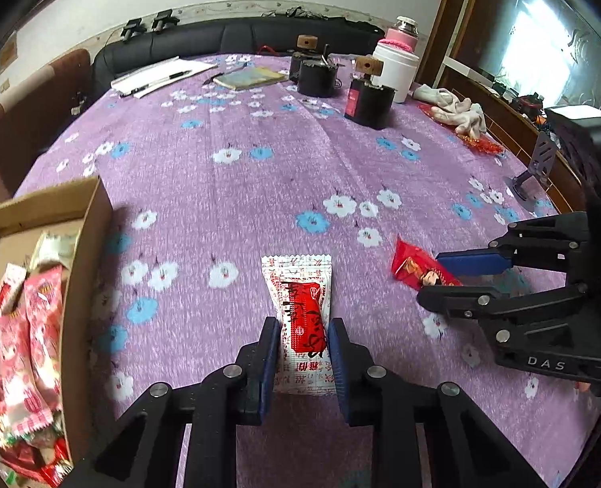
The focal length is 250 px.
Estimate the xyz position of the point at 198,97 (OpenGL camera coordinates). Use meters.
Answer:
(-0.152, 0.223, -0.298)

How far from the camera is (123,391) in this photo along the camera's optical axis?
0.089 m

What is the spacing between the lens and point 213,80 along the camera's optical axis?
34.1 centimetres

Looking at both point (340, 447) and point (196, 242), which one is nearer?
point (340, 447)

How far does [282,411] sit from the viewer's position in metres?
0.101

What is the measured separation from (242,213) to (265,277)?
0.194 ft

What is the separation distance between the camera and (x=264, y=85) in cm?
34.3

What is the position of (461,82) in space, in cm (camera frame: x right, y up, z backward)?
(83.8, 87.3, -87.3)

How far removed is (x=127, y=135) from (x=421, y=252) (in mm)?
330

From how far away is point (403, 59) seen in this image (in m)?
0.305

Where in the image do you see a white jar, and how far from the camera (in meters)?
[395,70], 0.324 meters

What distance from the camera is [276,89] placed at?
33.5cm

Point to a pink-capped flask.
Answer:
[402,34]

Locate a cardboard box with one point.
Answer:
(88,232)

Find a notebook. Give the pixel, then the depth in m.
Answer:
(249,77), 0.346 m

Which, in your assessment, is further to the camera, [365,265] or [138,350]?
[365,265]

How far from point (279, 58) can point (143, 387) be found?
0.617m

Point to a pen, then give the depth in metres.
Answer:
(179, 74), 0.356 metres

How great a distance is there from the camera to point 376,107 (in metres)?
0.256

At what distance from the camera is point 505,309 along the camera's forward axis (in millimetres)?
86

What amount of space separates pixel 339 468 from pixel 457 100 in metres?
0.589

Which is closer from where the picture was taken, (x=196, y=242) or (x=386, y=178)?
(x=196, y=242)
